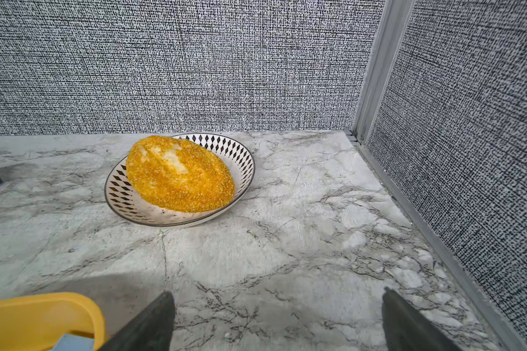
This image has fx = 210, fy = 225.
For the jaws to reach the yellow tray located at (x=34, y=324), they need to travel 183 millimeters to the left, 71 millimeters down and 34 millimeters forward.
